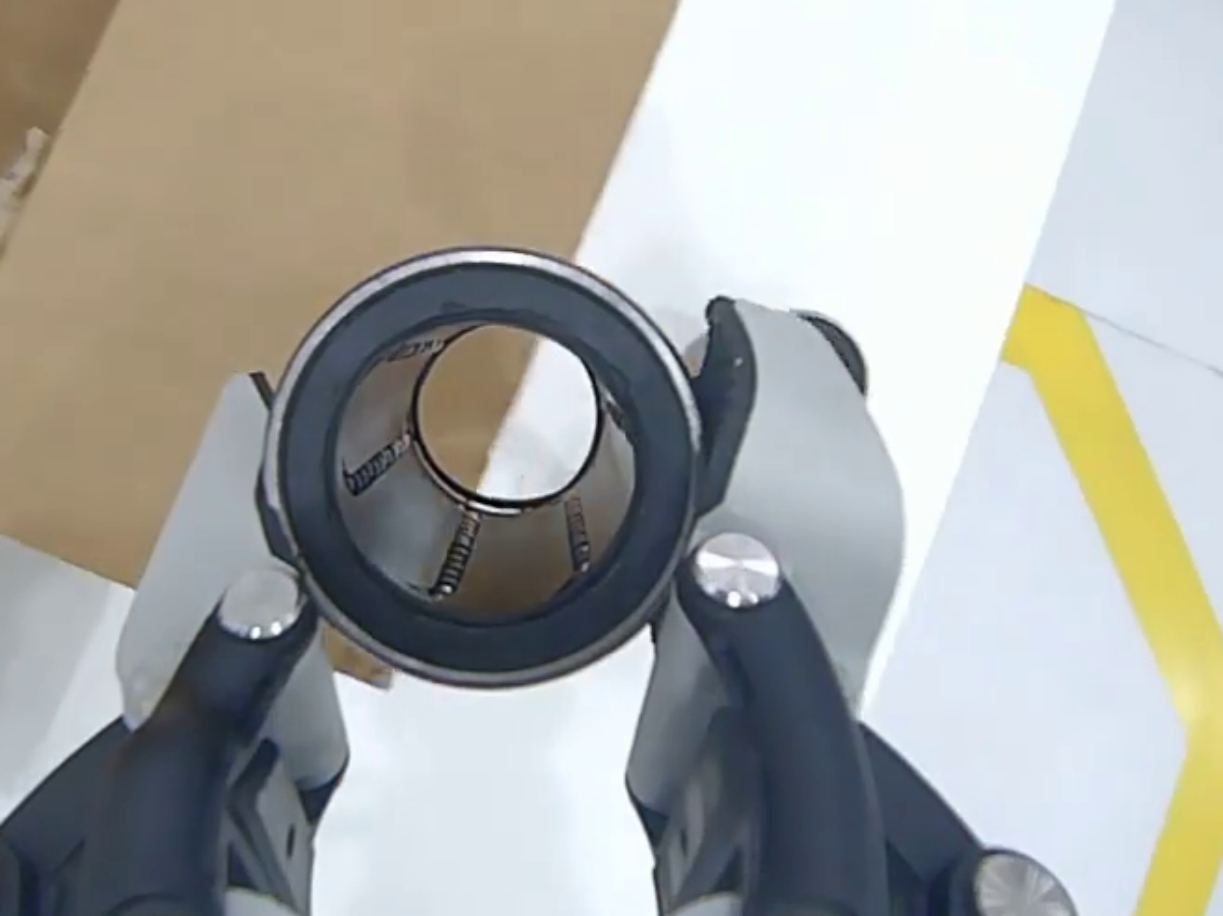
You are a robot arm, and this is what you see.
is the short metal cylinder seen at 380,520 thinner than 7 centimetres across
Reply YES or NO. YES
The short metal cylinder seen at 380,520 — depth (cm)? About 10.8 centimetres from the camera.
